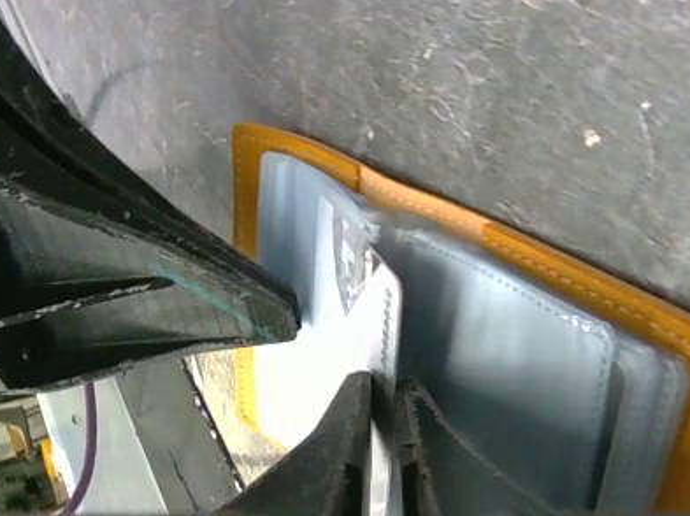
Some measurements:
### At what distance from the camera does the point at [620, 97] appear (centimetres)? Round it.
approx. 10 cm

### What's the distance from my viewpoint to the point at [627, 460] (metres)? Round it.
approx. 0.10 m

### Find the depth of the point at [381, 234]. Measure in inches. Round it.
approx. 6 in

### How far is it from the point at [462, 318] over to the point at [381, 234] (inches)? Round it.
approx. 1 in

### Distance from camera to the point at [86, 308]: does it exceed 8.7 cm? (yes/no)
yes

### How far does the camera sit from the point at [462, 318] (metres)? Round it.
approx. 0.13 m

